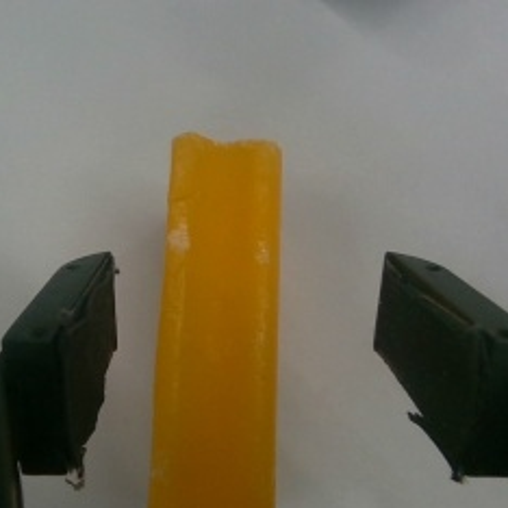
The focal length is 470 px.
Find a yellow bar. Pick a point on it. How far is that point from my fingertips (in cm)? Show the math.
Where the fingertips would meet: pixel (244, 287), depth: about 11.2 cm
Yellow bar: pixel (213, 450), depth: about 10.2 cm
Forward = object depth - fingertip depth = 10.2 - 11.2 = -1.0 cm
Right of the fingertips: about -0.7 cm
Down from the fingertips: about 3.5 cm
Straight-line distance = sqrt(forward^2 + right^2 + down^2) = sqrt((-1.0)^2 + (-0.7)^2 + 3.5^2) = 3.7 cm
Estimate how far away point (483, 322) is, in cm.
7.1
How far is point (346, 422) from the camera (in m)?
0.170
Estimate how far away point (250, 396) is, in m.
0.105
